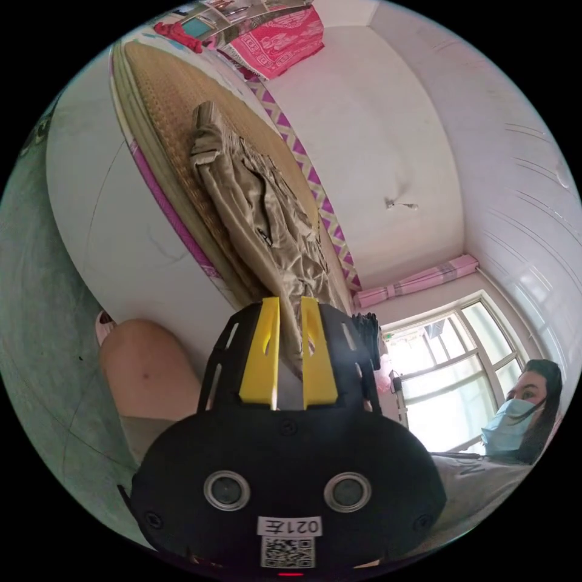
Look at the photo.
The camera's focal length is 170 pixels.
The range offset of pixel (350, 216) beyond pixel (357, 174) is 0.49 m.
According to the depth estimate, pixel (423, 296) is 2.70 m from the camera.
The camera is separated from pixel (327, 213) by 2.49 m.
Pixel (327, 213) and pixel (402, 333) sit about 2.43 m from each other.
